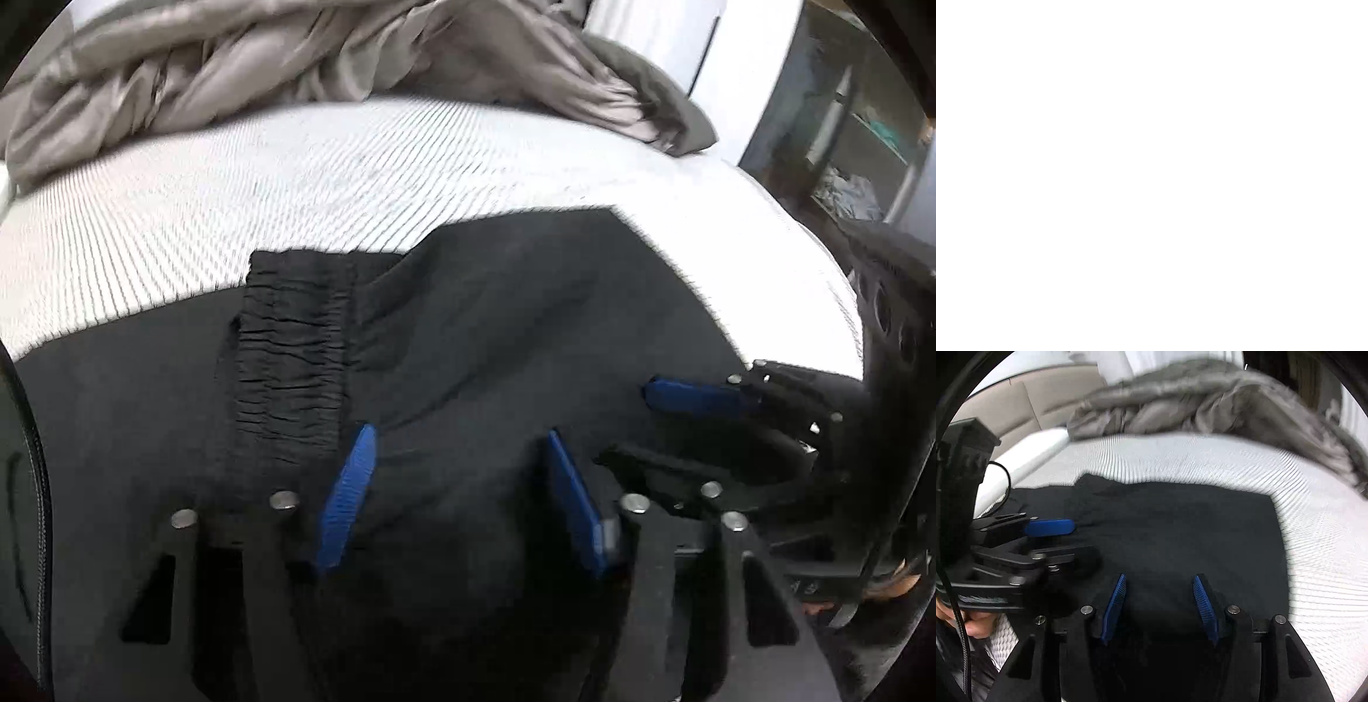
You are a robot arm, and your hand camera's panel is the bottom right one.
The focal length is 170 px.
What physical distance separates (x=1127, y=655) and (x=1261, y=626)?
0.090 meters

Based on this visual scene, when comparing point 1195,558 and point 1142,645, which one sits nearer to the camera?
point 1142,645

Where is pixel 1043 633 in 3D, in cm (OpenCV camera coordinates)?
(-5.1, 4.5, 5.1)

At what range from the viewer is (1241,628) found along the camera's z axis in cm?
5.8

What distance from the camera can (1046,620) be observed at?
0.060 m

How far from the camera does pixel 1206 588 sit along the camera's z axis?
9.5 centimetres

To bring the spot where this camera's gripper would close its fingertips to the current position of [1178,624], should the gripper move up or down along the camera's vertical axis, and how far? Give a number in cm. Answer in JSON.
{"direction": "down", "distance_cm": 2.9}

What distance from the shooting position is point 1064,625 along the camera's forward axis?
0.203ft

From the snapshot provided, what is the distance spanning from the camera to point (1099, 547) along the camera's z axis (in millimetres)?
157

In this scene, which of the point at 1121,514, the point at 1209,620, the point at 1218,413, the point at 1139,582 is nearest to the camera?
the point at 1209,620

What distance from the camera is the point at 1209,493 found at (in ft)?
0.612

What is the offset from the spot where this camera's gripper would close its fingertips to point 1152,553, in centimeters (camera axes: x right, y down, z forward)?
(-0.5, -1.9, 1.8)

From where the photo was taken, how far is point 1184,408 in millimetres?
430

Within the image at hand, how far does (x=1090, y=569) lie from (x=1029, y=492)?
28.5cm

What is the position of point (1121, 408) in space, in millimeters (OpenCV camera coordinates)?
(-125, -439, 460)

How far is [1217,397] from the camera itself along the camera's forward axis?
36.1 centimetres

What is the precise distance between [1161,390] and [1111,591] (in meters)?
0.548

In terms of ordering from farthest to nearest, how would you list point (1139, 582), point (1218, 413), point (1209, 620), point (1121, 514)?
point (1218, 413) → point (1121, 514) → point (1139, 582) → point (1209, 620)

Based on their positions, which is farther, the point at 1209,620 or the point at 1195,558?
the point at 1195,558

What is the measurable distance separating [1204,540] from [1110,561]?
89 mm

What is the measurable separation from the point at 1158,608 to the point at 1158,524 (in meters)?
0.084

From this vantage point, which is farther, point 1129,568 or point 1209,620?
point 1129,568

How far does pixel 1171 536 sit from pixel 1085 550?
80 millimetres

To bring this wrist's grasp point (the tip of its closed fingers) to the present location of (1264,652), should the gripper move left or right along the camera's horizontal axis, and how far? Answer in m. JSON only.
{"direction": "right", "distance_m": 0.049}

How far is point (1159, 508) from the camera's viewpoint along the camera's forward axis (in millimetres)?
177

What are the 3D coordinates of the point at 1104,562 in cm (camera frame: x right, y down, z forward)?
(-4.8, 2.7, 14.5)

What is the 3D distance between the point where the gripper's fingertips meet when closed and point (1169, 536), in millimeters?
46
